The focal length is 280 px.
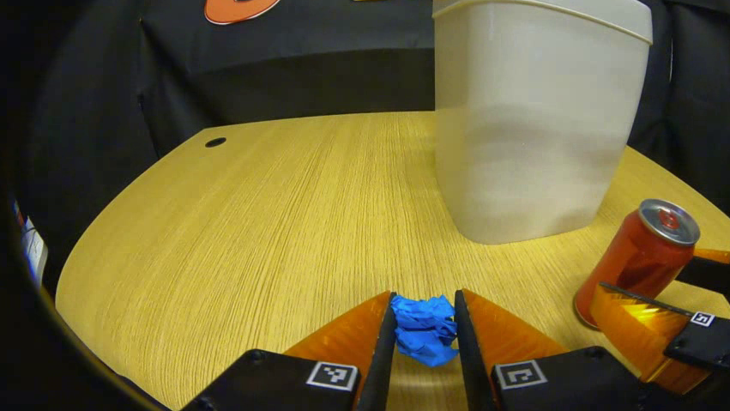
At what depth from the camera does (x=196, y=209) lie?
386 millimetres

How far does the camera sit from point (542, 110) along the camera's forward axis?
0.528 feet

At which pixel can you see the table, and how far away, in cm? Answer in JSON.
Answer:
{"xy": [243, 230], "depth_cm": 34.1}

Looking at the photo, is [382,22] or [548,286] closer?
[548,286]

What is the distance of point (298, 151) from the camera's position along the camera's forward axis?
526 millimetres

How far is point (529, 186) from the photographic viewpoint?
0.21 metres

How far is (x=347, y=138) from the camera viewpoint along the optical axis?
55.9 centimetres

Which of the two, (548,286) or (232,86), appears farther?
(232,86)

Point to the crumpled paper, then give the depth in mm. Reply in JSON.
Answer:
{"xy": [424, 330], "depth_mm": 119}

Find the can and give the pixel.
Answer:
(639, 259)

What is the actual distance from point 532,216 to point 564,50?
0.592ft

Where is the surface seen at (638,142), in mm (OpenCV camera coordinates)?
(862, -216, 527)

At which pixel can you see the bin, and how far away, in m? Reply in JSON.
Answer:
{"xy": [527, 127], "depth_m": 0.172}

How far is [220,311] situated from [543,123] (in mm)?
351

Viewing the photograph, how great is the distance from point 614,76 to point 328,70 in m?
0.61

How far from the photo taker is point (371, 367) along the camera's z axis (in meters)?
0.08

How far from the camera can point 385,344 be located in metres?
0.10

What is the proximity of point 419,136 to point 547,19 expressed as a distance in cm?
42.1

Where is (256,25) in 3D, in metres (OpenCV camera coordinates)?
(-0.312, -0.487, 0.510)

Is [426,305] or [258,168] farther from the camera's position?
[258,168]

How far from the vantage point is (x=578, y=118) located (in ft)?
0.53
